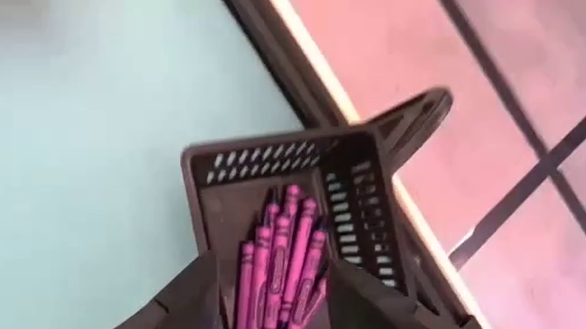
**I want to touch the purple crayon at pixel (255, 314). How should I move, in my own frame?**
0.3 cm left, 8.0 cm down, 9.1 cm forward

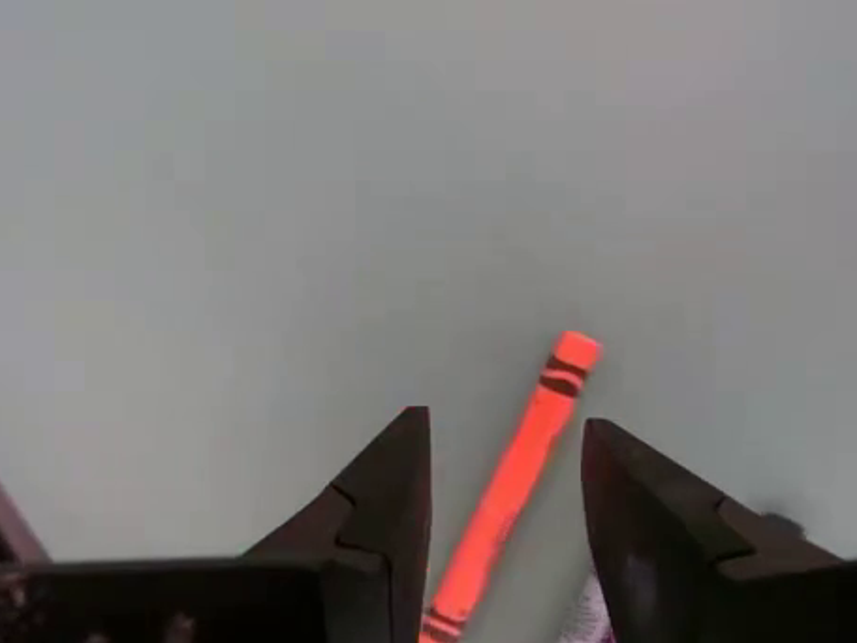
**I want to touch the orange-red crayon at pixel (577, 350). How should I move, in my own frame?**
1.5 cm right, 0.9 cm up, 2.2 cm forward

